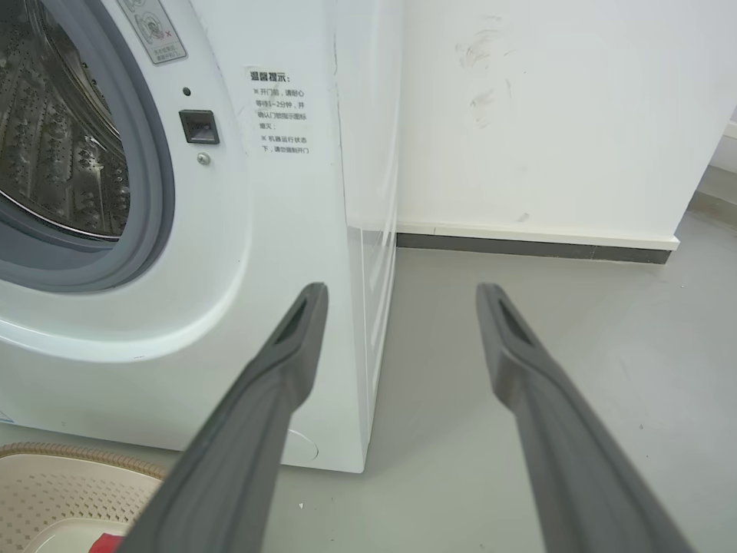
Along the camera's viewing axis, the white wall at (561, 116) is 72.1 cm out.
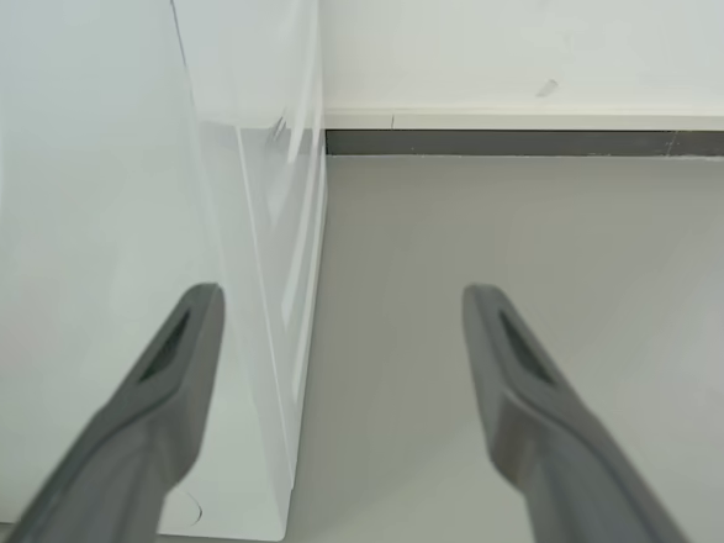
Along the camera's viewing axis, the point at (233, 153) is 26.7 cm out.
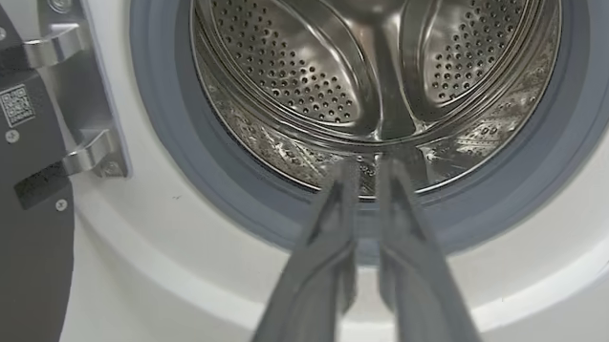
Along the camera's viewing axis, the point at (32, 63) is 29.9 cm out.
